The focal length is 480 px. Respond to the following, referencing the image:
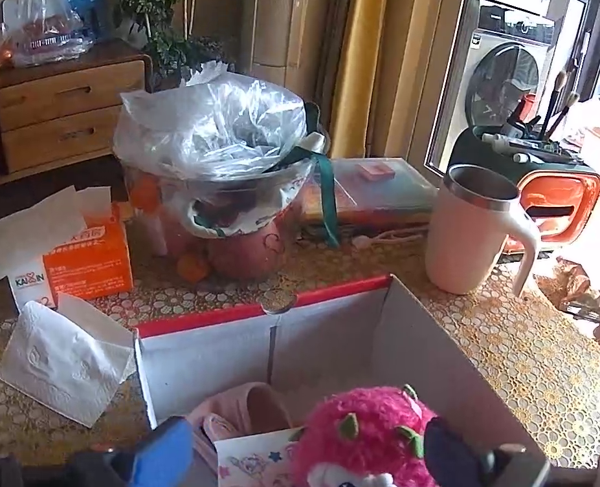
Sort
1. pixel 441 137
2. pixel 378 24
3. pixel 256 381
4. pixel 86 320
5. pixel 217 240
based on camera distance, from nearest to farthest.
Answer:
pixel 256 381, pixel 86 320, pixel 217 240, pixel 378 24, pixel 441 137

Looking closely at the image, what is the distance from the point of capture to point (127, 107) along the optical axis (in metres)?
0.390

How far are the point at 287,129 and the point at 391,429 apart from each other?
33.3 centimetres

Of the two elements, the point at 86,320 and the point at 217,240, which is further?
the point at 217,240

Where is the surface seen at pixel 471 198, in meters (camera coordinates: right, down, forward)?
(0.172, -0.048, 0.467)

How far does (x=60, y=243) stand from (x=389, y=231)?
0.395 meters

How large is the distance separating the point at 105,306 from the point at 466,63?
1641mm

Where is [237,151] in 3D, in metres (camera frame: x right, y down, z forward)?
(-0.052, -0.079, 0.403)

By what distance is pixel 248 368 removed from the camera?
360mm

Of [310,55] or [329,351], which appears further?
[310,55]

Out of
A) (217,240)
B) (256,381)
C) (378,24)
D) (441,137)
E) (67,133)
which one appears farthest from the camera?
(441,137)

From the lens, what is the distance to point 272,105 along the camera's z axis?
0.479m

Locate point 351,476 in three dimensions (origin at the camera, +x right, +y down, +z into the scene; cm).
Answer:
(2.6, 12.1, 22.9)

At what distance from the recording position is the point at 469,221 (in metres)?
0.478

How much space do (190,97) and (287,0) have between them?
52.48 inches

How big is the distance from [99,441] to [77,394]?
5.0 cm

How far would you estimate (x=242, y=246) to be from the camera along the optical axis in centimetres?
48.2

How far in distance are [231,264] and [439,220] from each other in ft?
0.741

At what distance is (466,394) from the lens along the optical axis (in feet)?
0.997

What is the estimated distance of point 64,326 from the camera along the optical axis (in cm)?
40.1

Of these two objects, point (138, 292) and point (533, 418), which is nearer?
point (533, 418)

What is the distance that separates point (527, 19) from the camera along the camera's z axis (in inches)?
68.67

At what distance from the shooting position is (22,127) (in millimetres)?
1292
